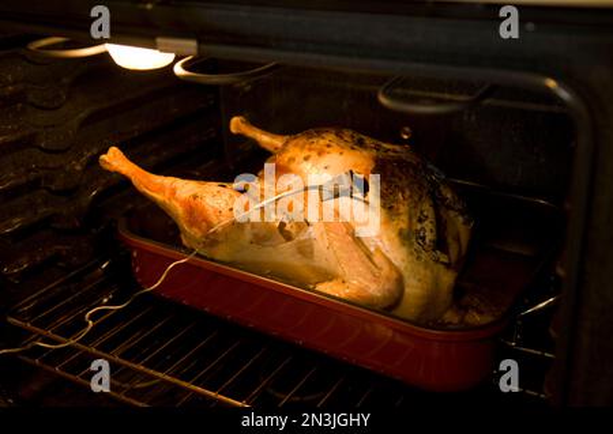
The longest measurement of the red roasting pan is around 15.2 inches.
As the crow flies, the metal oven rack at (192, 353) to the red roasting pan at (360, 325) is 8.6 inches.
